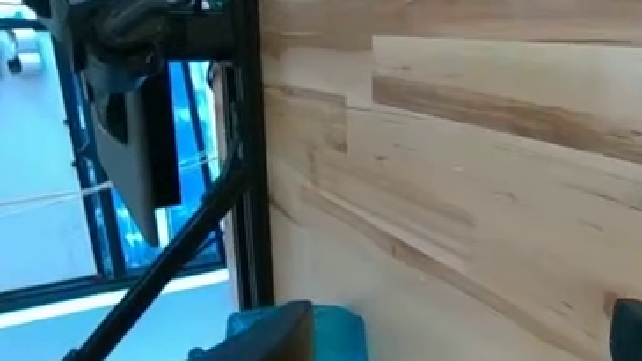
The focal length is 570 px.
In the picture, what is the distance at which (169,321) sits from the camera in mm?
3420

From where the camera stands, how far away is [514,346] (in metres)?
0.290

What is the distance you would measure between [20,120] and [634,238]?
3086 mm

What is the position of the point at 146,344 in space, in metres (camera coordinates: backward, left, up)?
(-3.361, 0.968, -0.930)

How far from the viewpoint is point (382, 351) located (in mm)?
433

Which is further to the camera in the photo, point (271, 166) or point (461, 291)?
point (271, 166)

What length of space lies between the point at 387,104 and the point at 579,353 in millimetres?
203

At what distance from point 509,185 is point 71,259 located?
2.931 meters

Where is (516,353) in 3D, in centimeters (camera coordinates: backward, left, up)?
(-28.9, -10.5, -9.3)

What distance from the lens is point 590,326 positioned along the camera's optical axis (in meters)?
0.240

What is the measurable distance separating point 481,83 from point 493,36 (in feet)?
0.082

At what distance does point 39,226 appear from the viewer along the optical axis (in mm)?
2870

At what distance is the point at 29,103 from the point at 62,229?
605 mm

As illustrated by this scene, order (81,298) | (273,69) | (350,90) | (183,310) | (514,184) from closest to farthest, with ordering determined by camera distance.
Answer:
(514,184) < (350,90) < (273,69) < (81,298) < (183,310)

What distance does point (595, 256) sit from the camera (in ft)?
0.770

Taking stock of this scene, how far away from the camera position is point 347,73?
1.415ft

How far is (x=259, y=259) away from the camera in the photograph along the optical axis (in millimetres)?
647

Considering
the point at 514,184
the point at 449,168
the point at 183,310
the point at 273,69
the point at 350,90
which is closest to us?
the point at 514,184

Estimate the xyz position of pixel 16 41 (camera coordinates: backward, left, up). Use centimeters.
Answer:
(-295.0, 137.9, 63.0)

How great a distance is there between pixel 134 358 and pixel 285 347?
3536 millimetres

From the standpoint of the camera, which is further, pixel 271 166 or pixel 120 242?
pixel 120 242

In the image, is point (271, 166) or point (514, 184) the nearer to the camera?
point (514, 184)

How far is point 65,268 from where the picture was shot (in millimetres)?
2888
